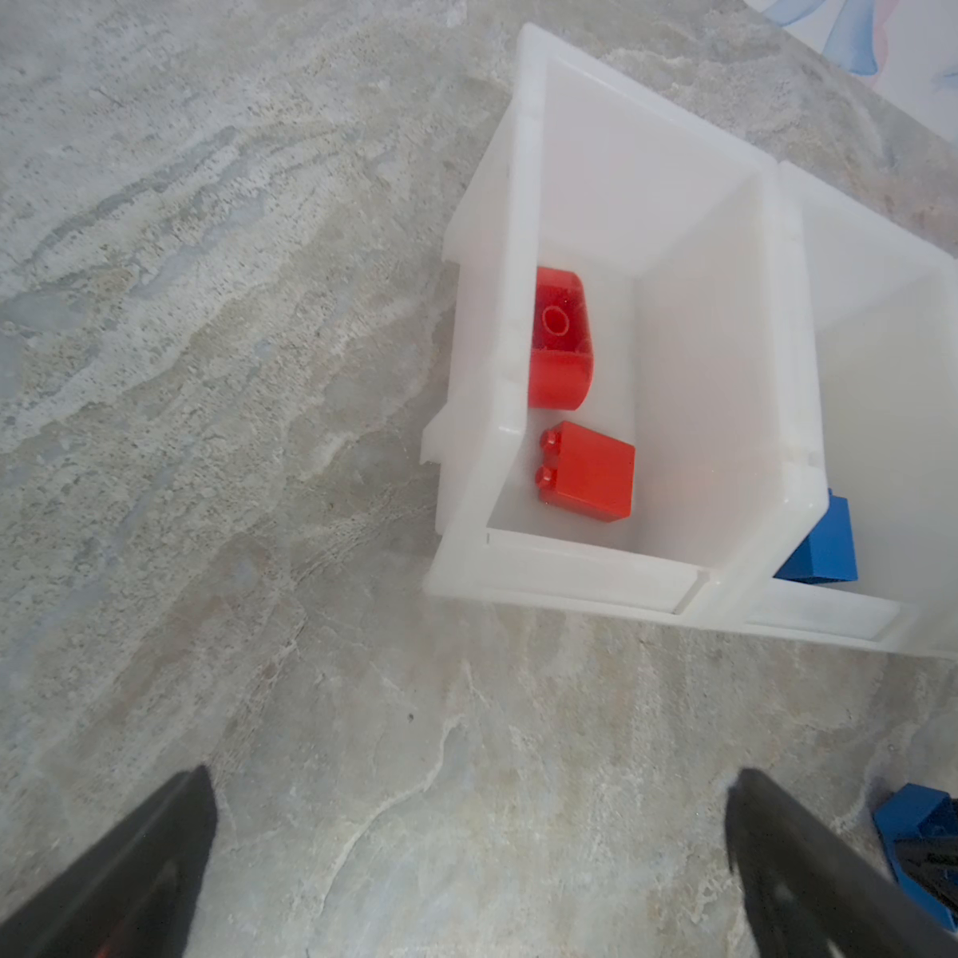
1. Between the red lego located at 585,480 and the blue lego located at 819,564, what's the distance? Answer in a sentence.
The segment joining the red lego located at 585,480 and the blue lego located at 819,564 has a length of 4.7in.
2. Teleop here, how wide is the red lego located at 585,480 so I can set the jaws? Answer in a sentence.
The red lego located at 585,480 has a width of 1.6in.
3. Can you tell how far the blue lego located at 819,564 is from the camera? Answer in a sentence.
The blue lego located at 819,564 lies at roughly 9.9in from the camera.
